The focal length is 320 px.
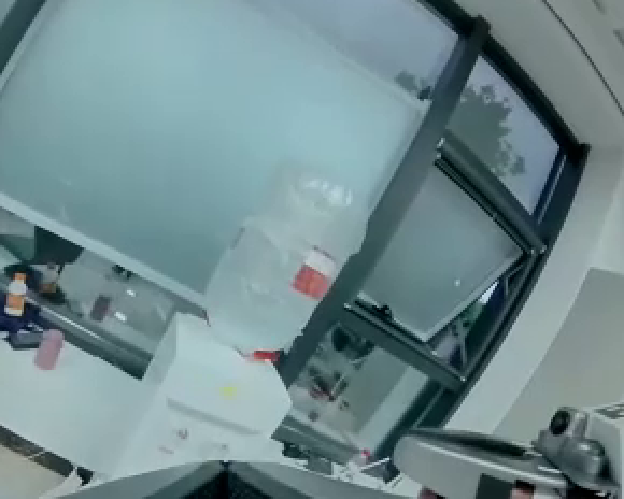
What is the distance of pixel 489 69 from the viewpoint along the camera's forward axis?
163.1 centimetres

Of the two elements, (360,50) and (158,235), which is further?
(360,50)

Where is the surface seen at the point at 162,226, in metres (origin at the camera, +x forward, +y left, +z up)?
(1.211, 0.590, 0.104)

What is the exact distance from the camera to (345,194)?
72.4 centimetres

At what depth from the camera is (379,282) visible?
5.240 ft

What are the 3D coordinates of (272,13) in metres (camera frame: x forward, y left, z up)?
(1.262, 0.122, 1.006)

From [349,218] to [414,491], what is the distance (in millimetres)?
1530

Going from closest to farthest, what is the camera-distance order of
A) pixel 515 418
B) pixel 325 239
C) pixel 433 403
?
pixel 325 239 < pixel 515 418 < pixel 433 403

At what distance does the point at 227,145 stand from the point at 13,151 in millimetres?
911

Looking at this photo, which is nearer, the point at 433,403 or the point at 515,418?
the point at 515,418

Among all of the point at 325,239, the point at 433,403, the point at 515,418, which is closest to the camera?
the point at 325,239

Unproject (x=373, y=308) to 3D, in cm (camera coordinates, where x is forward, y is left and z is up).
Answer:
(154.4, -29.4, -27.4)

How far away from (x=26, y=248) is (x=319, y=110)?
56.69 inches

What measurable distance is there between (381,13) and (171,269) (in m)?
1.502

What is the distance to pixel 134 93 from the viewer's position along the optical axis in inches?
44.38

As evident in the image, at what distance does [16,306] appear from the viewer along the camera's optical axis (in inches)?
35.39

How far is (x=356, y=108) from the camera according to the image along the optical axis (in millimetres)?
1396

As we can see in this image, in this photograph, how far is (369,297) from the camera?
1.574 meters

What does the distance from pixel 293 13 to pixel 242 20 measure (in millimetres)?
224

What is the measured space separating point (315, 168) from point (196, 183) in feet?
2.309

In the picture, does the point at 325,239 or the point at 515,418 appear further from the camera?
the point at 515,418

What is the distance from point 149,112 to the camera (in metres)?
1.153

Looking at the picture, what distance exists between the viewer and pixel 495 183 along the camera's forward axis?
1.538m
